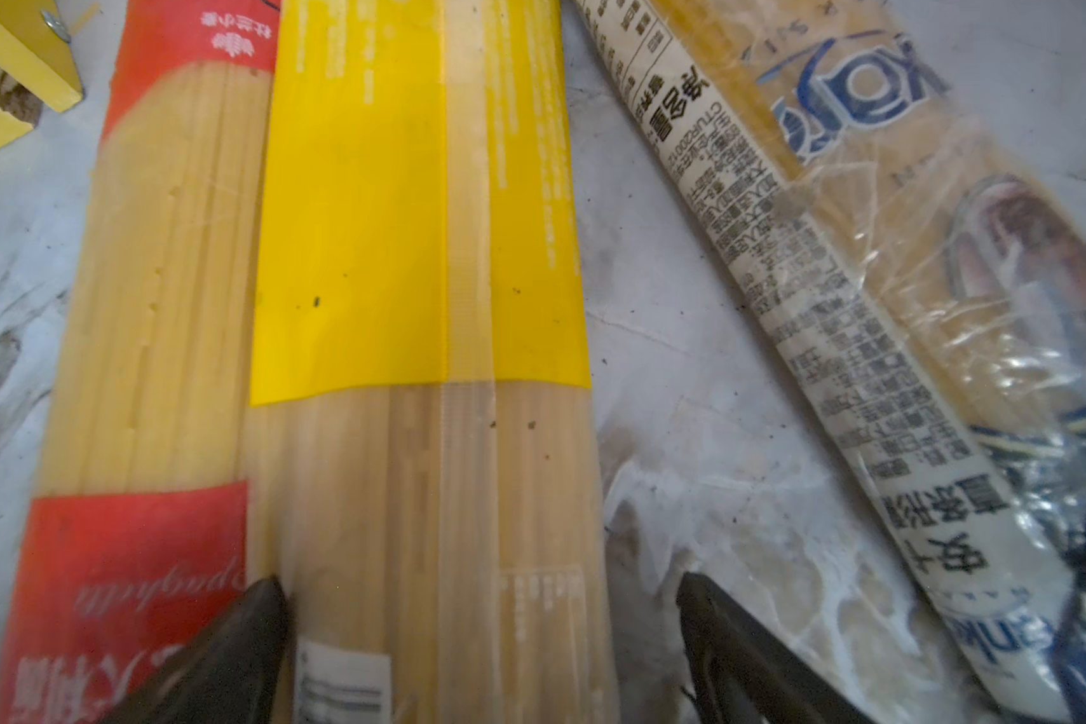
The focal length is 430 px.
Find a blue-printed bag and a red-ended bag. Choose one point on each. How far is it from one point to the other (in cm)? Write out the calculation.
Blue-printed bag: at (872, 226), depth ≈ 9.3 cm
Red-ended bag: at (147, 291), depth ≈ 10.7 cm
Difference in the image plane ≈ 16.9 cm
Depth difference = 10.7 − 9.3 = 1.4 cm
Straight-line distance = √(difference in the image plane² + depth difference²) = √(16.9² + 1.4²) = 17.0 cm
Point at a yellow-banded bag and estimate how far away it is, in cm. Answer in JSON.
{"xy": [410, 226], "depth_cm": 9.7}
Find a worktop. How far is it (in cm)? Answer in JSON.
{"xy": [675, 358], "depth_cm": 12.2}
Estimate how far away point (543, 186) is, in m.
0.105
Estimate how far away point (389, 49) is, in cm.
10.9
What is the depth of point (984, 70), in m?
0.133
